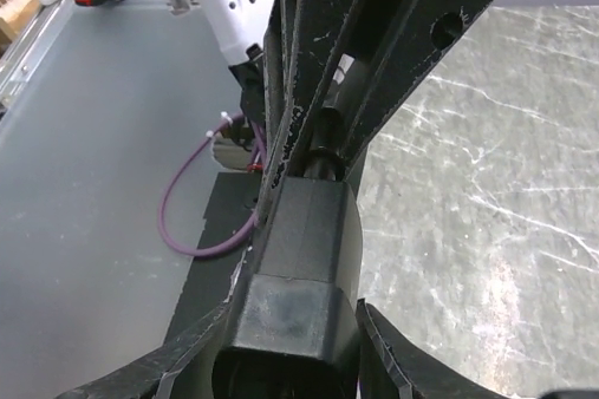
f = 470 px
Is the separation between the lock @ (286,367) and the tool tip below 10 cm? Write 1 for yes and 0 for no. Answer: 1
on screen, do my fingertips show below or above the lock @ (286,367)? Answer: above
